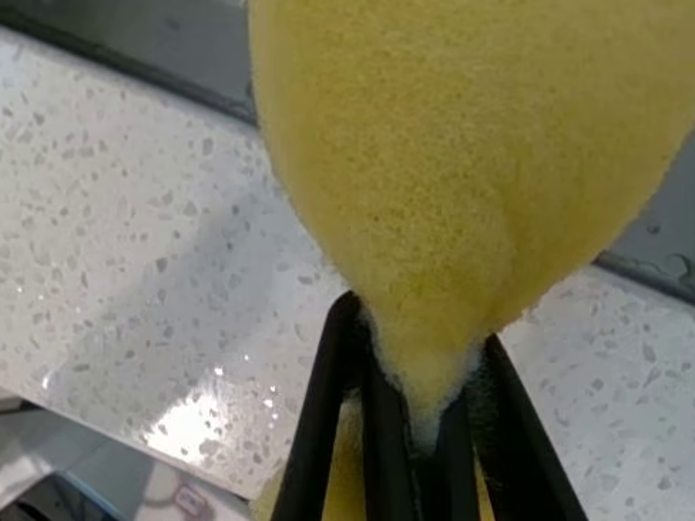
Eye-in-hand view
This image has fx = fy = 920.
The estimated depth of the point at (259, 443) from the camera is 0.27 m.
Checking the point at (218, 59) against the point at (456, 151), the farther from the camera turns out to be the point at (218, 59).
The depth of the point at (658, 6) is 0.11 m.
